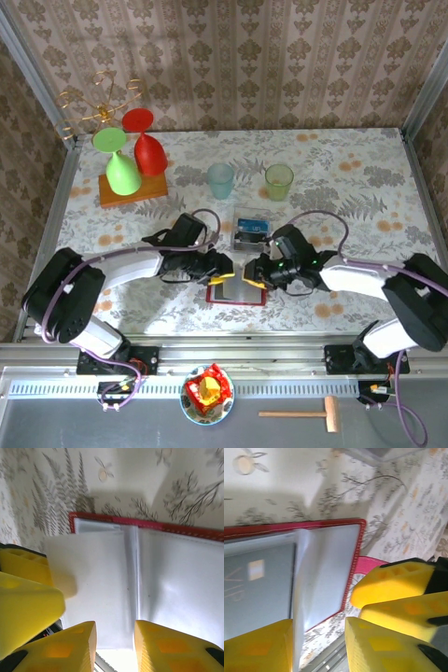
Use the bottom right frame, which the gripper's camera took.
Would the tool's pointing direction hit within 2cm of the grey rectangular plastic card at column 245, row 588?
no

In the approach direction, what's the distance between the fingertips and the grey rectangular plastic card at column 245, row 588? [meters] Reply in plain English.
The gripper's remaining advance to be level with the grey rectangular plastic card at column 245, row 588 is 0.012m.

